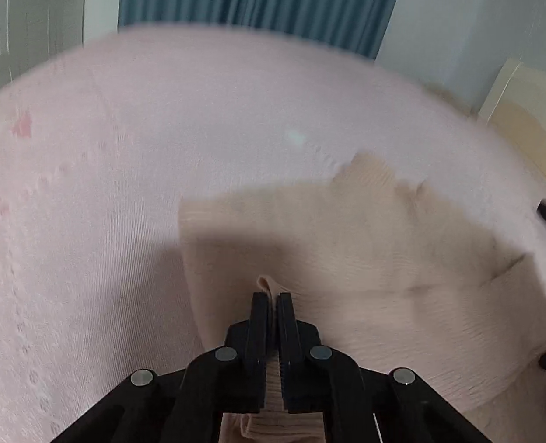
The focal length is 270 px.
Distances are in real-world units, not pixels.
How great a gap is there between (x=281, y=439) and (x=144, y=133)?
0.279m

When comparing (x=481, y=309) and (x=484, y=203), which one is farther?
(x=484, y=203)

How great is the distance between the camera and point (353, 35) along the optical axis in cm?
154.0

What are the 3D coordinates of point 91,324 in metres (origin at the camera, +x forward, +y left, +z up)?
(0.113, 0.097, -0.054)

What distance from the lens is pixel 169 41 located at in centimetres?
59.4

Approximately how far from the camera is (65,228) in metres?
0.148

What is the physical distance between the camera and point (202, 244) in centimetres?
16.1

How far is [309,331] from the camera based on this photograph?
9.8 cm

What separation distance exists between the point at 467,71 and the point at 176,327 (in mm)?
2457

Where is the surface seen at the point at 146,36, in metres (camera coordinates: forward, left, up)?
(0.639, 0.397, 0.591)

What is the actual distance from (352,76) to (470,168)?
0.433 meters

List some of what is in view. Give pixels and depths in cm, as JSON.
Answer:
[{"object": "sweater", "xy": [361, 260], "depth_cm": 19.6}]

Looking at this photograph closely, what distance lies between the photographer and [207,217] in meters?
0.174

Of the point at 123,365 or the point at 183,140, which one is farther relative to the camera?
the point at 183,140

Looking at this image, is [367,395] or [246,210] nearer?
[367,395]

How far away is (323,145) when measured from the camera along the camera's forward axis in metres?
0.299

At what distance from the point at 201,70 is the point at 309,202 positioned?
0.368m

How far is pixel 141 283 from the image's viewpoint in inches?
5.48
